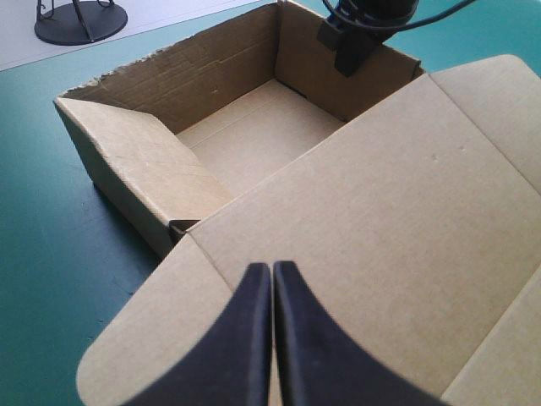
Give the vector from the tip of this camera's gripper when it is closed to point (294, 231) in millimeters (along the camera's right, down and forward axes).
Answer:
(14, -3, 120)

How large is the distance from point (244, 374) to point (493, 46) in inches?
26.61

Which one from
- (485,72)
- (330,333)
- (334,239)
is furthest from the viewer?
(485,72)

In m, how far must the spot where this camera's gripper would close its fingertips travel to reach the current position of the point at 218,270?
0.105

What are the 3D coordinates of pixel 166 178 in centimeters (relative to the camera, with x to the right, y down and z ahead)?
(-7.9, -0.3, 32.8)

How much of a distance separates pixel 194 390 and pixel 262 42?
1.562 feet

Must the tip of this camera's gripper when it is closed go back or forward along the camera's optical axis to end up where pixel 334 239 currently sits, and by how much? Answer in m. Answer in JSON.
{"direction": "forward", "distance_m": 0.122}

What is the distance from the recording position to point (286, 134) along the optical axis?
489 mm

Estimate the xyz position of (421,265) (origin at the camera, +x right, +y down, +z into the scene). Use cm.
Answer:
(8.9, 4.8, 24.4)

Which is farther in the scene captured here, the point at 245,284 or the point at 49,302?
the point at 49,302

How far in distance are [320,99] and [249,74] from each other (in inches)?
3.64

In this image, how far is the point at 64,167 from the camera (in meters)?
0.461

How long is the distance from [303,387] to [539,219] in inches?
10.52

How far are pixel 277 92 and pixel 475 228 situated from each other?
33.6 cm

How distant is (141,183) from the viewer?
29.7 cm

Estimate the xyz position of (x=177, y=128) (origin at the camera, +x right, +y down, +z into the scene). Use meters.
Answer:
(-0.104, -0.063, 0.482)

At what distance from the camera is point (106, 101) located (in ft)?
1.311

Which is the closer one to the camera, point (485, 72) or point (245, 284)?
point (245, 284)

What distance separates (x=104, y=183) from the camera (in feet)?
1.233

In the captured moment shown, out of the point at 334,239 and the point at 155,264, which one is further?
the point at 155,264

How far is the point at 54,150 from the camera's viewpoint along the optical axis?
1.577 ft

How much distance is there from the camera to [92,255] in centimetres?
38.3

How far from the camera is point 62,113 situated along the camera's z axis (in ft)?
1.155

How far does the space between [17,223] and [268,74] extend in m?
0.330

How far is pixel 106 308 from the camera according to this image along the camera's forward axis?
349mm

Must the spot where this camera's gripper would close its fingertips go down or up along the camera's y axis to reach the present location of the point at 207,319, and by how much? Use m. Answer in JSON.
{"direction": "down", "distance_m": 0.036}

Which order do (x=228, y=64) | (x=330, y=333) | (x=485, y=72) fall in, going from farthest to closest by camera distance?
(x=228, y=64), (x=485, y=72), (x=330, y=333)
